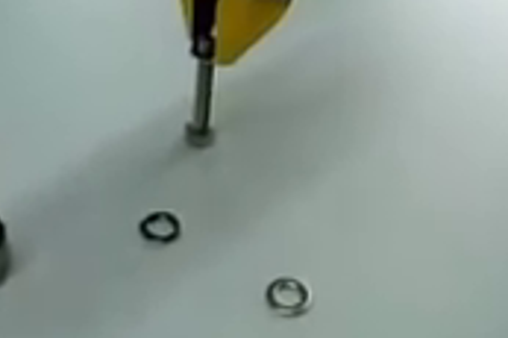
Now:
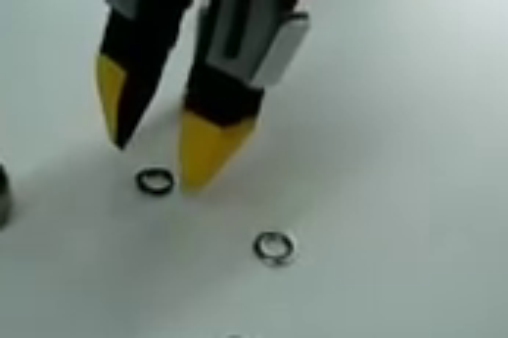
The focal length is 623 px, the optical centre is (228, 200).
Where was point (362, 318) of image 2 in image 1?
out of view
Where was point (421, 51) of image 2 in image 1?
[428, 72]
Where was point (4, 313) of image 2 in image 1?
out of view
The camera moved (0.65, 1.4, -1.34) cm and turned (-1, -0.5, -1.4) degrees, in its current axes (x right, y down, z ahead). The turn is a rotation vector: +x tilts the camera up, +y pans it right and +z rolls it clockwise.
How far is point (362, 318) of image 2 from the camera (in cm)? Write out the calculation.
Match in image 1: out of view, so can't triangulate
Depth by eye ≈ 25.0 cm
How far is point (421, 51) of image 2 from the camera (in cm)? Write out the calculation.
Match in image 1: (428, 72)
Lens distortion: too large to triangulate
Depth by eye ≈ 42.9 cm
